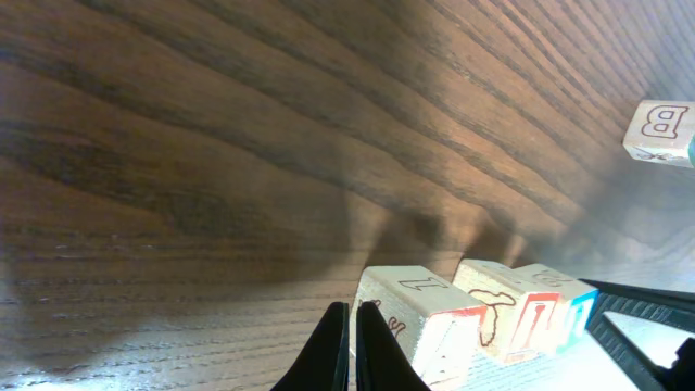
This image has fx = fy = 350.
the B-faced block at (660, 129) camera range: 19.9 centimeters
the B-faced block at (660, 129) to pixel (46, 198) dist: 27.2 centimeters
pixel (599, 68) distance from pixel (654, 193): 16.6 centimeters
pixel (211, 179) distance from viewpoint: 8.2 centimeters
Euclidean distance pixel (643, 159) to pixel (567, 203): 7.7 centimeters
